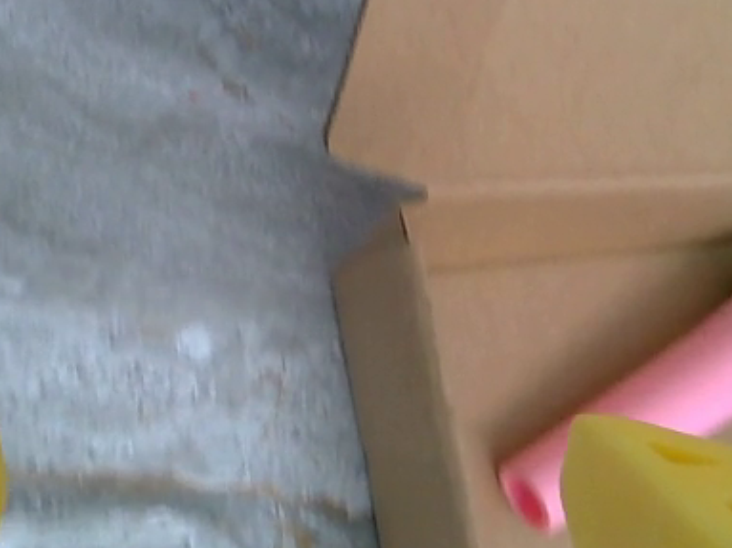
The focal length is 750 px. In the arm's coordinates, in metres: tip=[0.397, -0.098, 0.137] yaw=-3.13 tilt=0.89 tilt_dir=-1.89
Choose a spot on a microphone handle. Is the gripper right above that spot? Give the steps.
Microphone handle: at (692, 386)
Spot straight below the gripper: (112, 466)
Gap right in the picture ≈ 0.180 m
Gap up in the picture ≈ 0.025 m
Picture right, in the arm's axes = (cos(yaw), sin(yaw)) = (cos(-3.13), sin(-3.13)) = (-1.000, -0.012)
Picture up, in the arm's axes = (-sin(yaw), cos(yaw)) = (0.012, -1.000)
Move = gap right * picture right + gap up * picture up = 0.180 * (-1.000, -0.012) + 0.025 * (0.012, -1.000) = (-0.180, -0.027) m
New position = tip + move = (0.397, -0.098) + (-0.180, -0.027) = (0.217, -0.125) m
Length of the move = sqrt((-0.180)^2 + (-0.027)^2) = 0.182 m
Lined up (within 0.02 m)? 0.182 >= 0.02, so no
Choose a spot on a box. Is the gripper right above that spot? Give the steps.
Box: at (406, 443)
Spot straight below the gripper: (112, 466)
Gap right in the picture ≈ 0.071 m
Gap up in the picture ≈ 0.006 m
Picture right, in the arm's axes = (cos(yaw), sin(yaw)) = (cos(-3.13), sin(-3.13)) = (-1.000, -0.012)
Picture up, in the arm's axes = (-sin(yaw), cos(yaw)) = (0.012, -1.000)
Move = gap right * picture right + gap up * picture up = 0.071 * (-1.000, -0.012) + 0.006 * (0.012, -1.000) = (-0.071, -0.007) m
New position = tip + move = (0.397, -0.098) + (-0.071, -0.007) = (0.326, -0.105) m
Length of the move = sqrt((-0.071)^2 + (-0.007)^2) = 0.071 m
Lined up (within 0.02 m)? 0.071 >= 0.02, so no
